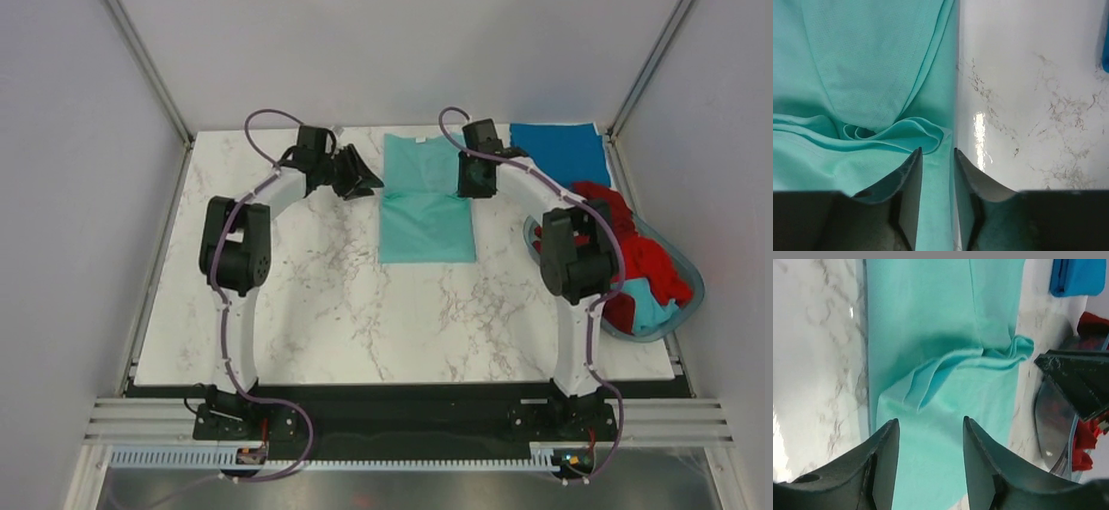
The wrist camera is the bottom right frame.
[request] What's the left-right separation from the fingertips to the soft fold ridge located at <974, 358>?
[1] 3.6 centimetres to the right
[2] 3.6 centimetres to the left
[reply] 1
[request] What depth would a depth sensor at the camera report for the soft fold ridge located at <974, 358>?
[1] 39.0 centimetres
[2] 13.3 centimetres
[3] 22.7 centimetres
[4] 66.8 centimetres
[reply] 3
